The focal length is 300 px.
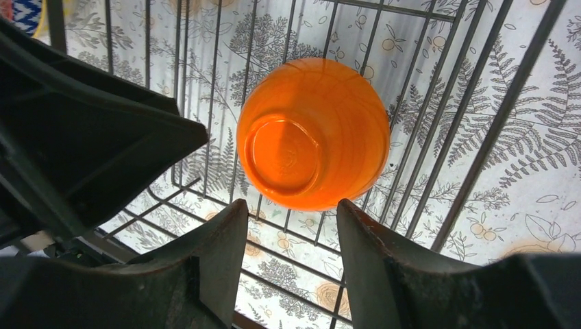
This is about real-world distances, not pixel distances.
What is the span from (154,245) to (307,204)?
0.288 metres

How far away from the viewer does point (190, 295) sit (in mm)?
68

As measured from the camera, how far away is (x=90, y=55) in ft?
1.088

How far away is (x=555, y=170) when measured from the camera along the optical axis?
200 mm

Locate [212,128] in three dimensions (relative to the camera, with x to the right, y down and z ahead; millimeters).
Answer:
(-82, -40, 298)

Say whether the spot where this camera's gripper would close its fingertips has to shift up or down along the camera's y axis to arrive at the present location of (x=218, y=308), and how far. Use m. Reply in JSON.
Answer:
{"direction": "down", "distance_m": 0.025}

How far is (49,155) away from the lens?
0.119m

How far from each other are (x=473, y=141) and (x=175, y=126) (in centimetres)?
20.2

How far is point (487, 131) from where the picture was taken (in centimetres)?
20.8

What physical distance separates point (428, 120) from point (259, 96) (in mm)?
126

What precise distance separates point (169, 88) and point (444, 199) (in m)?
0.278

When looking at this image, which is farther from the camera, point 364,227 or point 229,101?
point 229,101

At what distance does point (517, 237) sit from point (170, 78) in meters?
0.336

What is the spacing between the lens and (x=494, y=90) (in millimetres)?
199

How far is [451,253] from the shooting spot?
0.805ft

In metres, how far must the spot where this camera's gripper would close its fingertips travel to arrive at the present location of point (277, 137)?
0.052

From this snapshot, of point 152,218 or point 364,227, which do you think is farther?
point 152,218

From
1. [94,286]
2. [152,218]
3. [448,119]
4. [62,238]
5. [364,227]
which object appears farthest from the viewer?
[152,218]

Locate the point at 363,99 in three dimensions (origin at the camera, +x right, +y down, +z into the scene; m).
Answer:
(0.046, -0.045, 0.194)

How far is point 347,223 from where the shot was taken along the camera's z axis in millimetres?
117

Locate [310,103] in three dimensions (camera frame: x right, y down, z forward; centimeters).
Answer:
(1.1, -3.9, 18.0)

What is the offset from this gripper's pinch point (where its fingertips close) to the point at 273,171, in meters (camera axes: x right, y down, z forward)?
(-0.012, -0.016, 0.044)

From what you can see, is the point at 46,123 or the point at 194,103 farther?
the point at 194,103

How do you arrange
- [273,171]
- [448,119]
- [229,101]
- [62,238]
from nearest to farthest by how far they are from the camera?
[62,238] < [273,171] < [448,119] < [229,101]

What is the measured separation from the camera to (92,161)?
131mm

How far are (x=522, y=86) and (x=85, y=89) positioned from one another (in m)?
0.246

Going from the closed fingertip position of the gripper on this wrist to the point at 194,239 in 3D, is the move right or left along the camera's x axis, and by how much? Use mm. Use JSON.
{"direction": "left", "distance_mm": 30}
